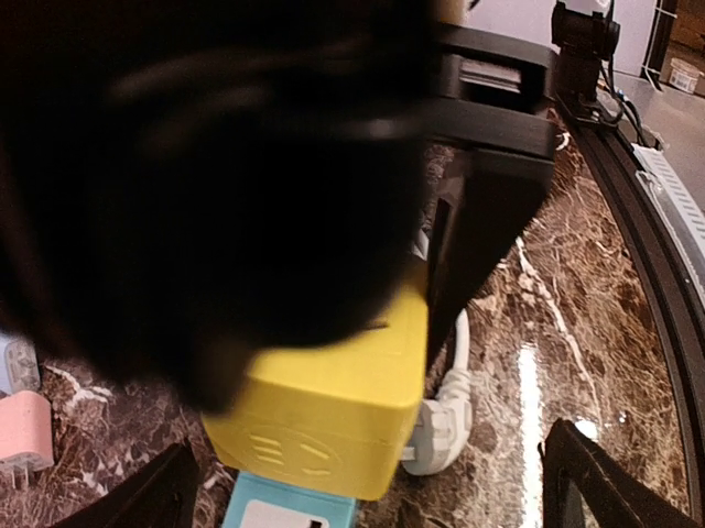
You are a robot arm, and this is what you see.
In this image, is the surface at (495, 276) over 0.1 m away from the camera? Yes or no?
Yes

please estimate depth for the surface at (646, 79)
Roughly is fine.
52 cm

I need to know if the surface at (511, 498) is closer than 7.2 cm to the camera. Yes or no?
No

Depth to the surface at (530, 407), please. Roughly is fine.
17 cm

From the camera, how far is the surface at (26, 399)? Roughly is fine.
16 cm

